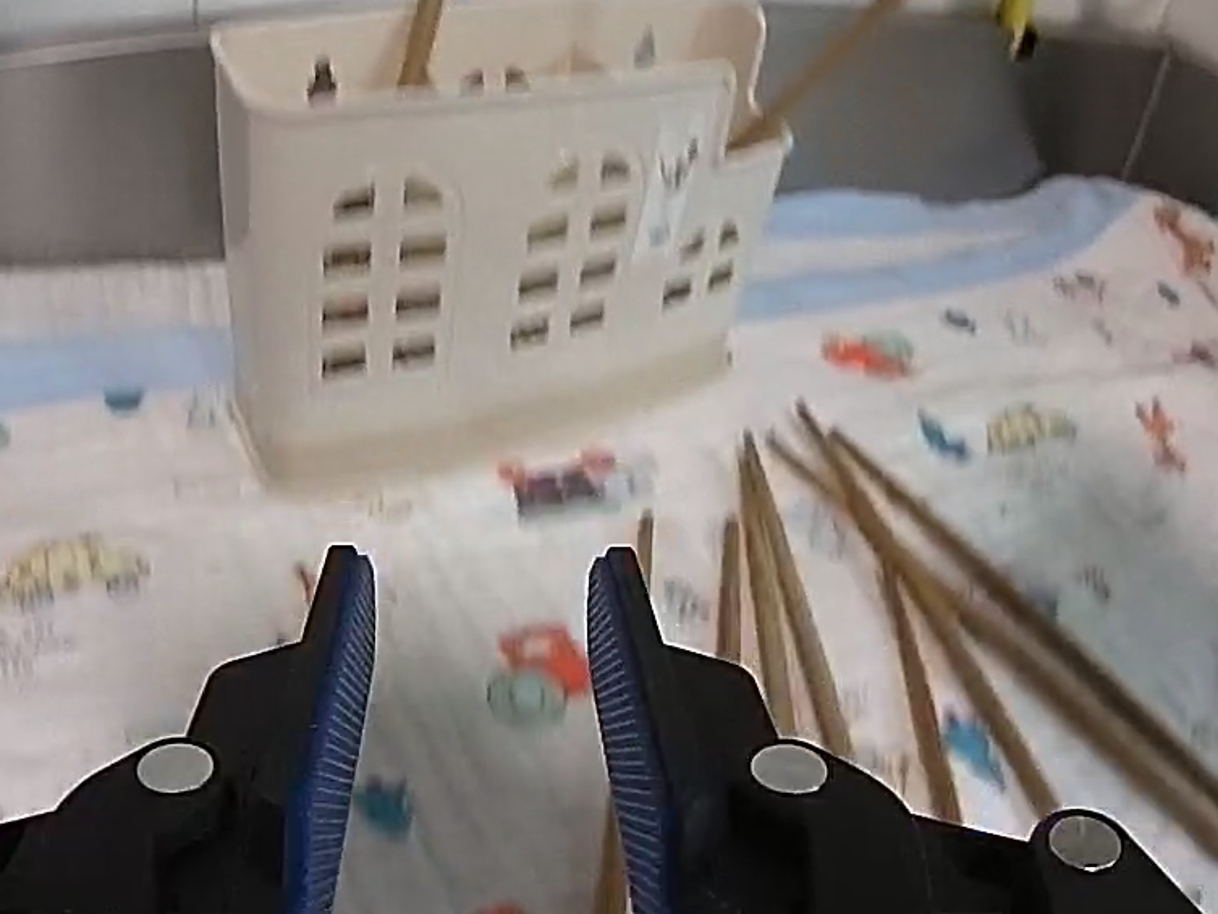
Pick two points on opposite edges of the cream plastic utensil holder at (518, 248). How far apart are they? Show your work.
Actual size ~ 14.9 cm
Edges: (487, 0), (527, 435)
Size in pixels = sqrt((527 - 487)**2 + (435 - 0)**2) = 437 px
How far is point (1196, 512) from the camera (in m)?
0.35
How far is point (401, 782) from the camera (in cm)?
24.8
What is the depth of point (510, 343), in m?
0.32
